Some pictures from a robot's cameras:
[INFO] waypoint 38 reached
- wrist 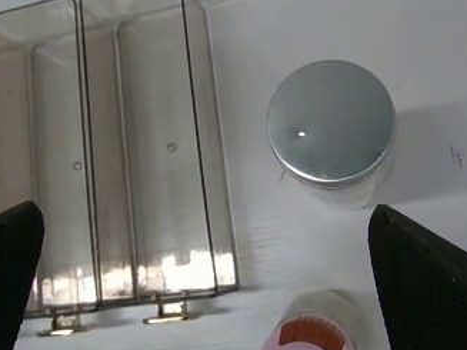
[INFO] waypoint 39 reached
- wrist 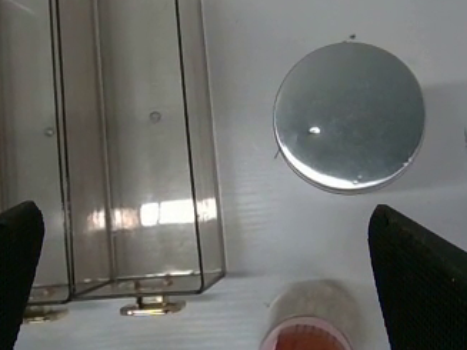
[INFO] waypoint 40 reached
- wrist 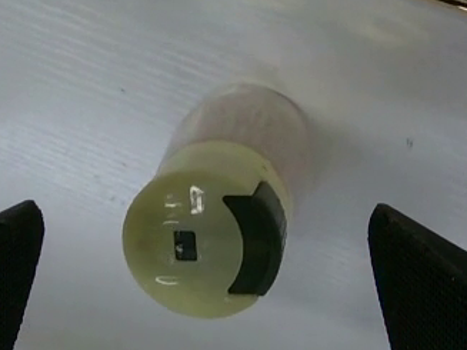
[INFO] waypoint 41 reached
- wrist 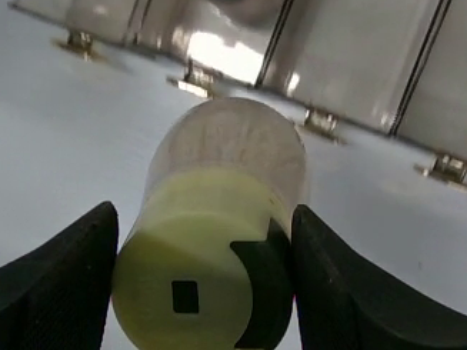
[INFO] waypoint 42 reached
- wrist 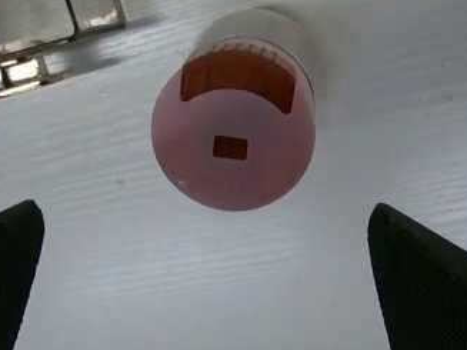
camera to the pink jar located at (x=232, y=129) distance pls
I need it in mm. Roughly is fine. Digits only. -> 155
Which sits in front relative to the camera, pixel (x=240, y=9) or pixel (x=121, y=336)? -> pixel (x=240, y=9)
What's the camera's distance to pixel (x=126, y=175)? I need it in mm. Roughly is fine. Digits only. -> 278
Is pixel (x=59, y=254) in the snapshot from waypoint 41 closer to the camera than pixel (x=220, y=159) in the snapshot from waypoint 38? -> Yes
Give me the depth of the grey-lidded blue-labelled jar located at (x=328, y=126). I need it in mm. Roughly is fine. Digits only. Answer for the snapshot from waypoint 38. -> 252
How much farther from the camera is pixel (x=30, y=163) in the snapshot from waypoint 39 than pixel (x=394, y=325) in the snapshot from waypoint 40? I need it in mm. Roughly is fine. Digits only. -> 274
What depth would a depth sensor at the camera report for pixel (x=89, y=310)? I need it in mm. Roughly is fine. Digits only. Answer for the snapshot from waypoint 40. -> 299
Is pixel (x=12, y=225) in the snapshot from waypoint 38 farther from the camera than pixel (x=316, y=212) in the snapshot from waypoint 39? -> No
